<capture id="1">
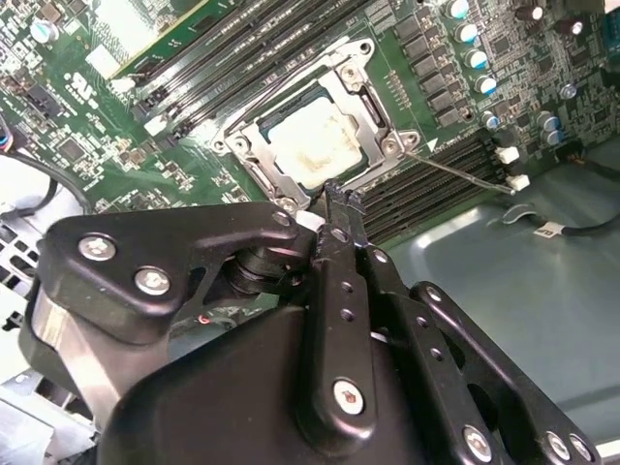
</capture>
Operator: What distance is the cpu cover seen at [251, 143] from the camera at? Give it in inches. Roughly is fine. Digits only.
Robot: 8
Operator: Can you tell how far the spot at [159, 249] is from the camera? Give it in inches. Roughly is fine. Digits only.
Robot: 3
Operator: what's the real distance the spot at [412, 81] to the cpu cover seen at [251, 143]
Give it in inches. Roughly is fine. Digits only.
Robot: 4
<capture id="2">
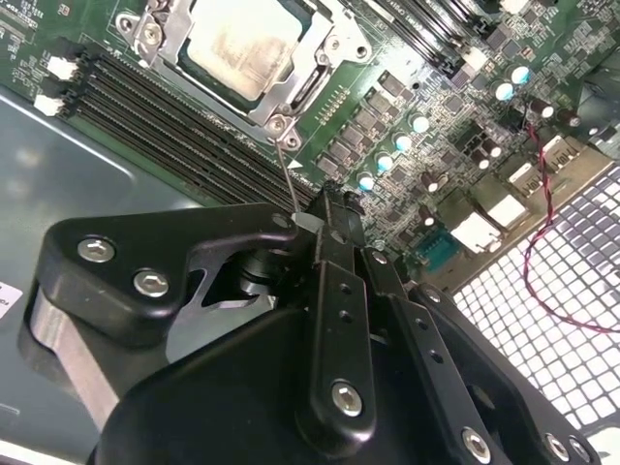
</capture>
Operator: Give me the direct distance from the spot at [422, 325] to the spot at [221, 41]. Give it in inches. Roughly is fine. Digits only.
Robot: 6
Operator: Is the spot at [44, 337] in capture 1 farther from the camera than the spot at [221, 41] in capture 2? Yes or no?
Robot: no
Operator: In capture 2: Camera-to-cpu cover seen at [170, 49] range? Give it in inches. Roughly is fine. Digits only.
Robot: 7
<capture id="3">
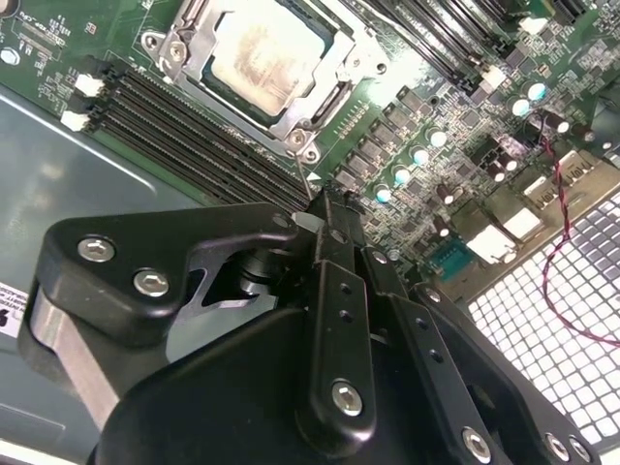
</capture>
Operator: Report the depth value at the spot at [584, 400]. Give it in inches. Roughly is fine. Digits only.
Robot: 6
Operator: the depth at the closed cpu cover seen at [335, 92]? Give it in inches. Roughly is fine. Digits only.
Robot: 7
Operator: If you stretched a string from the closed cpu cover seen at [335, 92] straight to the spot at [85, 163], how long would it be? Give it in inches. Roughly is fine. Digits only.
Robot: 5
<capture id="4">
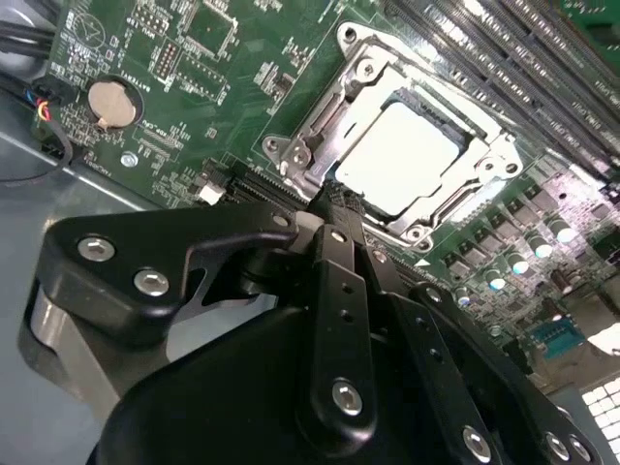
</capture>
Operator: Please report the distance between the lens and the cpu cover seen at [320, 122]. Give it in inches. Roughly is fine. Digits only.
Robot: 6
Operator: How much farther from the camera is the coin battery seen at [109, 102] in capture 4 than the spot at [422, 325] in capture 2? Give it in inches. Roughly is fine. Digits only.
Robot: 3
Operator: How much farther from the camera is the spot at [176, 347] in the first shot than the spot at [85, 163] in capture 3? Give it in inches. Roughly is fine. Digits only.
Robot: 4
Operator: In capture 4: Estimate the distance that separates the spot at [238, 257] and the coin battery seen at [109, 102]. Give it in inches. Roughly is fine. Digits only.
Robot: 4
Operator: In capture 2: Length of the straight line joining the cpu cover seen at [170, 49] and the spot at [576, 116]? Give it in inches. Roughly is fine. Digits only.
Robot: 8
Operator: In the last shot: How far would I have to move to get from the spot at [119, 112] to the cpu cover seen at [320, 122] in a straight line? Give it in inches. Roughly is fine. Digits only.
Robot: 3
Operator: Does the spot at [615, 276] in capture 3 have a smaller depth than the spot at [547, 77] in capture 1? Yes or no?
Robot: yes
